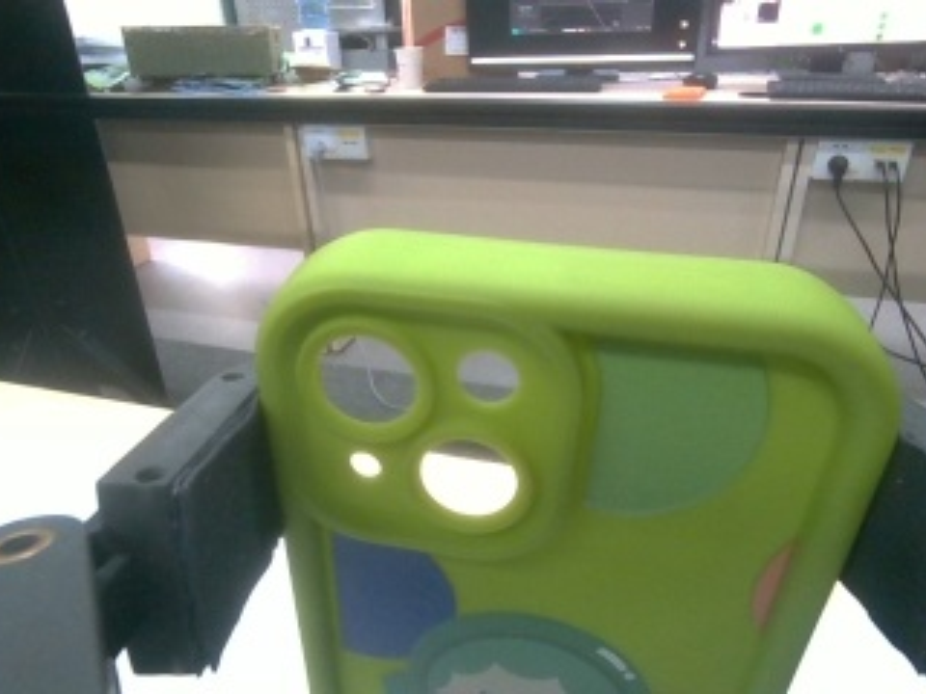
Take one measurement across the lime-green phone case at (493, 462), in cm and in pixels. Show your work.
Actual size ~ 7.6 cm
Edge pixels: (276, 462), (881, 462)
Size in pixels = 881 - 276 = 605 px
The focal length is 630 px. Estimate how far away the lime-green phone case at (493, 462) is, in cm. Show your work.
Distance = focal length * actual size / size in pixels = 630 * 7.6 / 605 = 7.9 cm
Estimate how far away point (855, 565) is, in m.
0.08
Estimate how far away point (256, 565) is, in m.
0.08
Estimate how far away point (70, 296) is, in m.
1.38
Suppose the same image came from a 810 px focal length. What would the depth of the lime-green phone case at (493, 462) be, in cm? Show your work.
Distance = focal length * actual size / size in pixels = 810 * 7.6 / 605 = 10.2 cm
